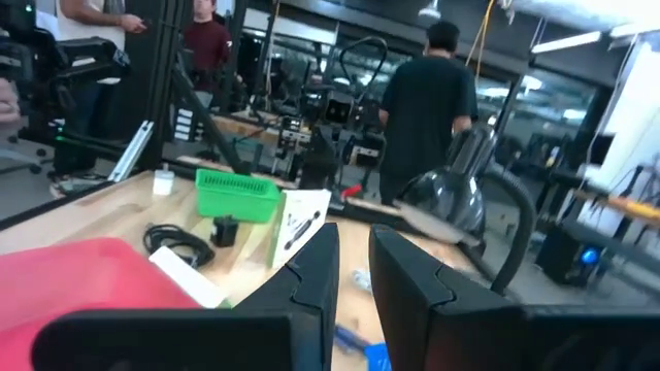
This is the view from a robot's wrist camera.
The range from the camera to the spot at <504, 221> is four hundred twenty-seven centimetres.
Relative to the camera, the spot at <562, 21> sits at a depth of three hundred seventy-three centimetres.
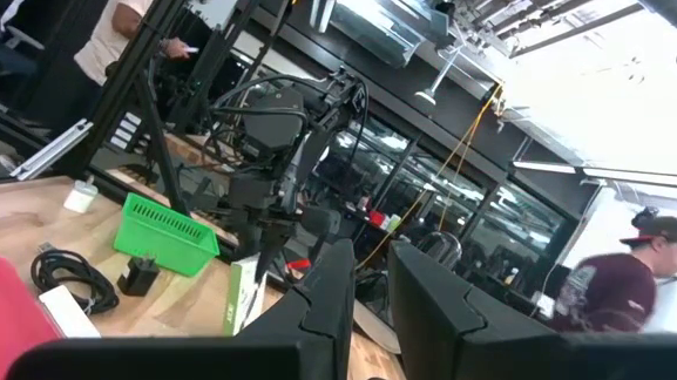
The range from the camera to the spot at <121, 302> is forty-five centimetres.
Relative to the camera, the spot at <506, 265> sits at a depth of four hundred thirty centimetres.
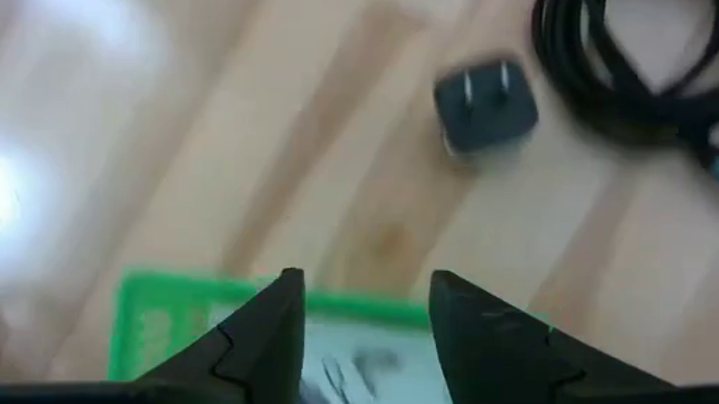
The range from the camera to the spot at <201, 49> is twenty-three centimetres.
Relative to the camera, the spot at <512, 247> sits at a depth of nineteen centimetres.
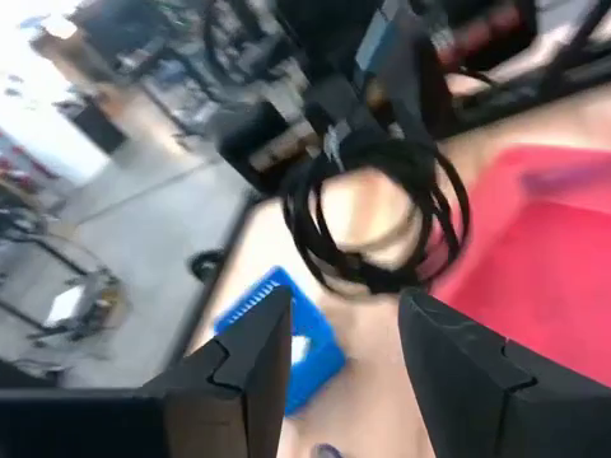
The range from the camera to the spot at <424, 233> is nineteen centimetres.
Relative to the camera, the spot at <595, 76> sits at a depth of forty-eight centimetres.
